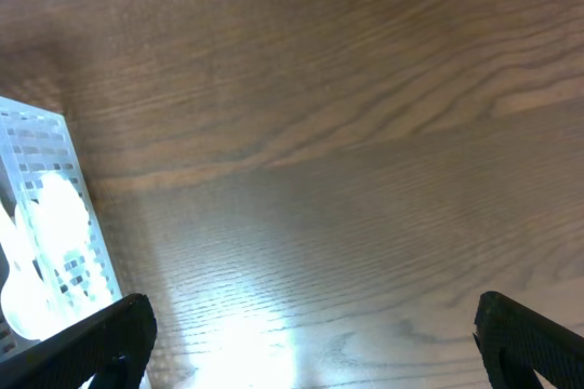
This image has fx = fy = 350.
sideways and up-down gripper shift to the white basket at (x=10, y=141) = Left: 0.210 meters, up: 0.003 meters
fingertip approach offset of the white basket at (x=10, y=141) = 0.164 meters
